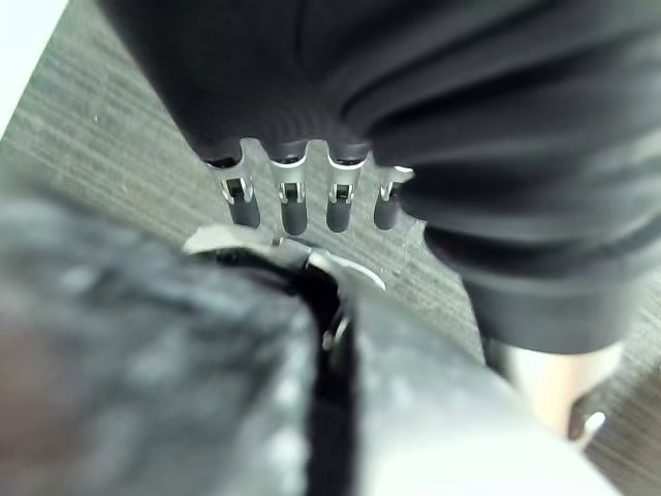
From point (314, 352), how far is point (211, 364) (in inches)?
1.06

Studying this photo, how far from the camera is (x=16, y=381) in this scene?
6.3cm

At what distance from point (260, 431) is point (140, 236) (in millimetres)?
83

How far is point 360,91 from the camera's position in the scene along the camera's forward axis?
0.204 feet

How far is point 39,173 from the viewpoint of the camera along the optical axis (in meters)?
0.593

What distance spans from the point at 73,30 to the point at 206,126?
2.423ft

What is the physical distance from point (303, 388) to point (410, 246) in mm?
641

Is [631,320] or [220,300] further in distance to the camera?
[220,300]

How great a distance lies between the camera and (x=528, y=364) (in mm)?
76

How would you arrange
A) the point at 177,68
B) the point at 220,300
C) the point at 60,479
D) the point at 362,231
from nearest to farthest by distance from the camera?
the point at 60,479 → the point at 177,68 → the point at 220,300 → the point at 362,231

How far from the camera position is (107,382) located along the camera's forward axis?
0.226 ft

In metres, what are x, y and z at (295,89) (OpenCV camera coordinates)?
(-0.010, -0.038, 0.072)

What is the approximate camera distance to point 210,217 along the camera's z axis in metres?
0.640

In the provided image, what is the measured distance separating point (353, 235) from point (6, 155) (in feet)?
2.229

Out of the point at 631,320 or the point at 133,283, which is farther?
the point at 133,283

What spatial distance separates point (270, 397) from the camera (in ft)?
0.260

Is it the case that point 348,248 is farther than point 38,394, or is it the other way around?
point 348,248

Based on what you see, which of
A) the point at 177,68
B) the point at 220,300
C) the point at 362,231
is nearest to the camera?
the point at 177,68

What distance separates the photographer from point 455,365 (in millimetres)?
76

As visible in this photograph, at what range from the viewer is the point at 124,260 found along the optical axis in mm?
100

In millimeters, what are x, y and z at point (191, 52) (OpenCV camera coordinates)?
(-32, -44, 68)

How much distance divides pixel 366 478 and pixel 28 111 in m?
0.836

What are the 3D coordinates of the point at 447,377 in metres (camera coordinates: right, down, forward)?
(0.024, 0.028, 0.071)
